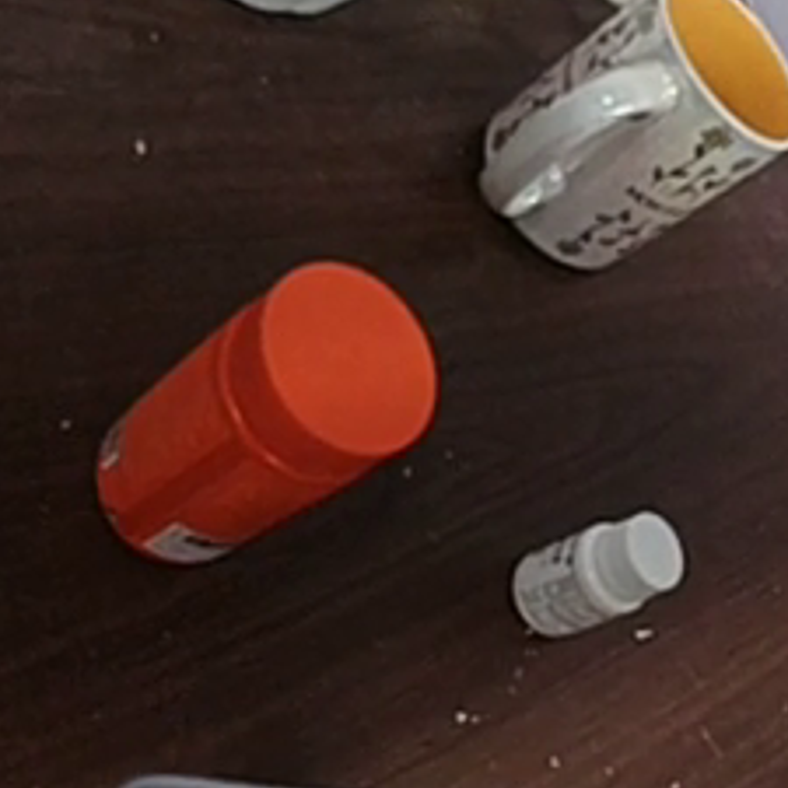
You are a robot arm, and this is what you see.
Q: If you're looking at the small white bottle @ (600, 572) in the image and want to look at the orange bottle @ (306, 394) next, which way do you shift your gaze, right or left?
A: Left.
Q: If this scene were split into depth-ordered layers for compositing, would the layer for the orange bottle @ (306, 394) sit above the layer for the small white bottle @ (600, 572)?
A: Yes.
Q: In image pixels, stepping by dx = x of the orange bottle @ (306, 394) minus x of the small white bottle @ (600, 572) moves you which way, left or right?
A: Left.
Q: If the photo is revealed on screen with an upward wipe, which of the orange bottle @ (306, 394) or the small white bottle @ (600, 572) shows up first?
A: The small white bottle.
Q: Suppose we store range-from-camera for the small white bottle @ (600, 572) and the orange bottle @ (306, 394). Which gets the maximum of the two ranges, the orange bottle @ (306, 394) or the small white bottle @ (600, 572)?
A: The small white bottle.
